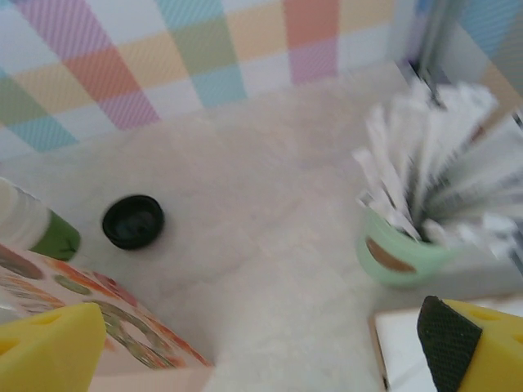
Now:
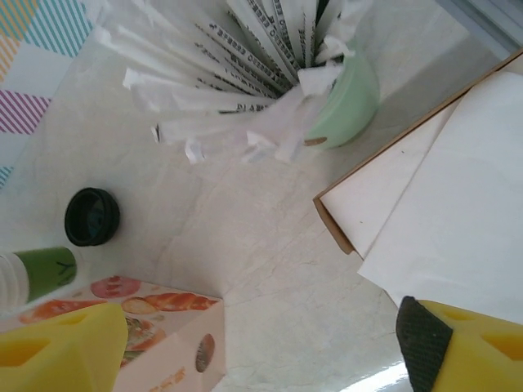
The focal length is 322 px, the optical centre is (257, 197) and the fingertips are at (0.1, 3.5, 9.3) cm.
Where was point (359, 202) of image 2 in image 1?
[406, 335]
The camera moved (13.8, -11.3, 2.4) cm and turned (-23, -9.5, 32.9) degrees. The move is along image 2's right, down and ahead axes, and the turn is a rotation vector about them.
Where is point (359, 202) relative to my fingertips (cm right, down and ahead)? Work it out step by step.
Same point in image 1: (406, 335)
Lens distortion: small
Without the rotation = (406, 335) rotated by (23, 9.5, -32.9) degrees = (488, 88)
Disparity in x = 488 - 359 = 129 px
Pixels from centre = 488 - 257 = 231 px
Depth = (focal length * move right - pixels from centre * move ahead) / disparity = (322 * 13.8 - 231 * 2.4) / 129 = (4443.6 - 554.4) / 129 = 3889.2 / 129 = 30.1 cm
Right of the camera = (x - centre x) * depth / focal length = (359 - 257) * 30.1 / 322 = 9.5 cm
Down from the camera = (y - centre y) * depth / focal length = (202 - 197) * 30.1 / 322 = 0.5 cm
Offset = (right, down, depth) - fingertips = (9.5, 0.5, 30.1) - (0.1, 3.5, 9.3) = (9.4, -3.0, 20.8) cm
Is that point where the fingertips would close? no
